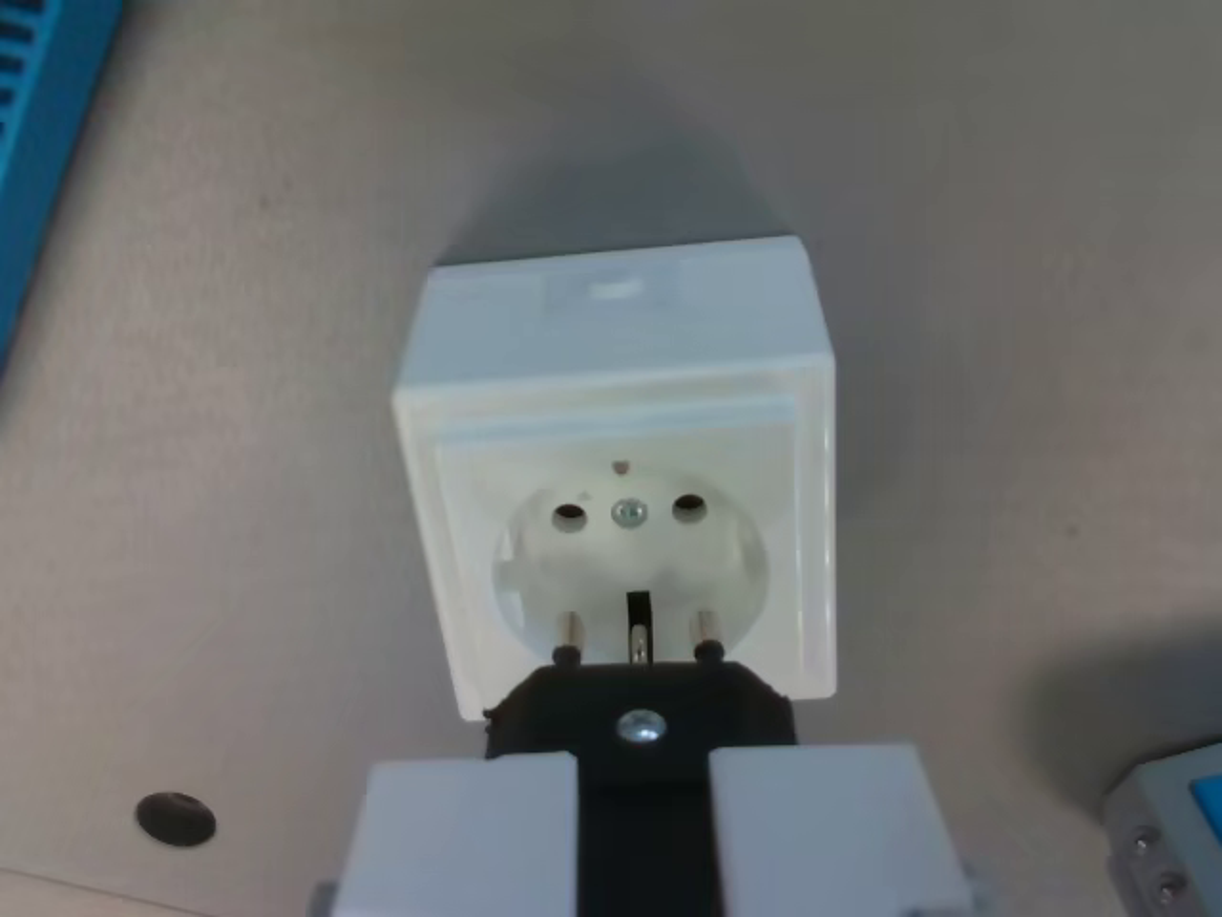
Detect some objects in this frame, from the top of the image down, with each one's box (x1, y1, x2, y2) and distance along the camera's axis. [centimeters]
- blue plastic crate: [0, 0, 122, 361], 15.1 cm
- white power socket: [393, 237, 836, 720], 15.5 cm

